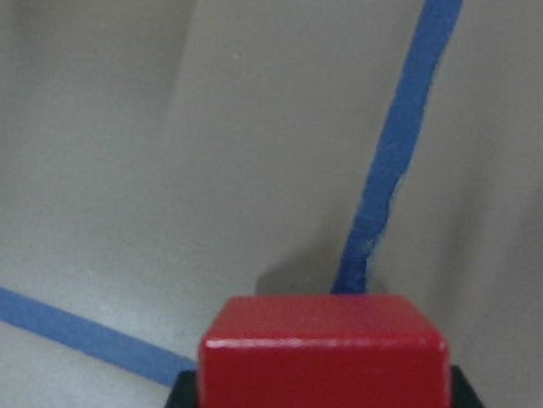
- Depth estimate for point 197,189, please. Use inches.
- 7.4 inches
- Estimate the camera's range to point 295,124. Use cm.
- 18.2 centimetres
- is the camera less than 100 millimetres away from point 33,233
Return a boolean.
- false
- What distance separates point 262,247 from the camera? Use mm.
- 185 millimetres
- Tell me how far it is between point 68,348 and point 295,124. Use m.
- 0.096 metres
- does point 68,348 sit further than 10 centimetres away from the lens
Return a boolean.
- true
